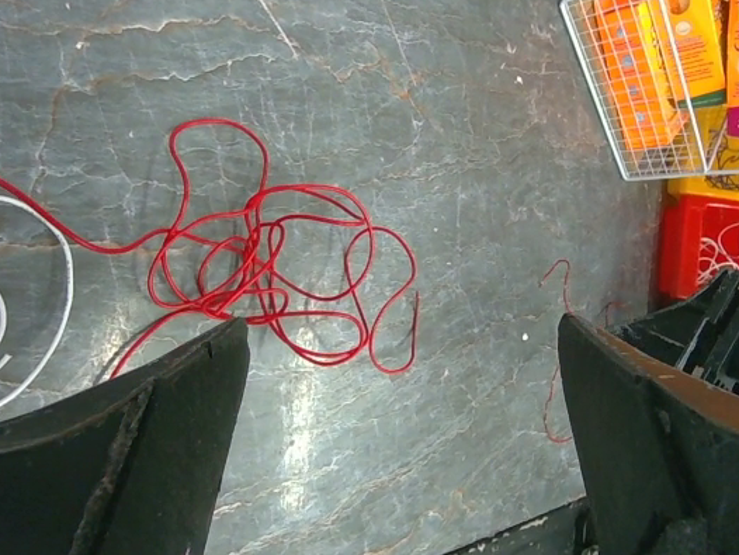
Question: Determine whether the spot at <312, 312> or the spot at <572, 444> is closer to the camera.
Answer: spot at <312, 312>

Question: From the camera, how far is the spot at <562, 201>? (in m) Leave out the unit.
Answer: 0.47

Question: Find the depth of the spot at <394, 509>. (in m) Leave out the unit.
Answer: 0.34

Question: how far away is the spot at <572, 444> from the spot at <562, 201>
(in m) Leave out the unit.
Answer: 0.22

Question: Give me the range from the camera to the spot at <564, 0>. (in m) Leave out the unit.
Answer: 0.45

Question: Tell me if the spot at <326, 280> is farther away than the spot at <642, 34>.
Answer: No

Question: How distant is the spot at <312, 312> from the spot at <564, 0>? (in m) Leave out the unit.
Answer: 0.36

